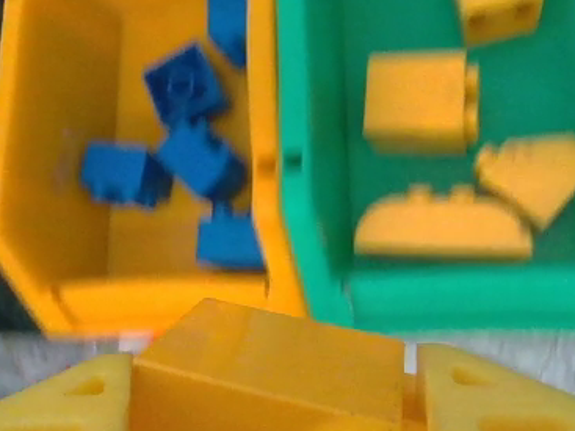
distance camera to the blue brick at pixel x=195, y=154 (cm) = 26.4
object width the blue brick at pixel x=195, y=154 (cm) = 2.4
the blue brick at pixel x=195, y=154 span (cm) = 3.9
